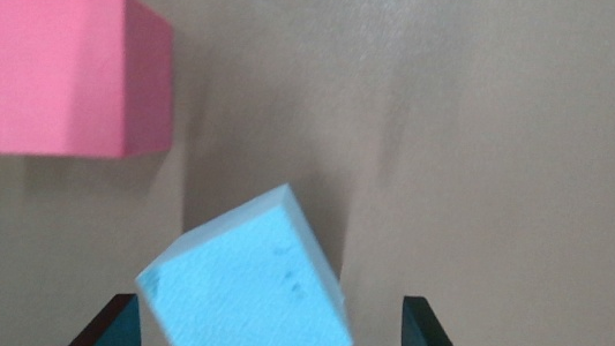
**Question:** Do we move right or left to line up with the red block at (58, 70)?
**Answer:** left

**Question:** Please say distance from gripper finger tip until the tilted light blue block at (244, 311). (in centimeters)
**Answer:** 1.3 cm

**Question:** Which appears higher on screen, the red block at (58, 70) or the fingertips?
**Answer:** the red block at (58, 70)

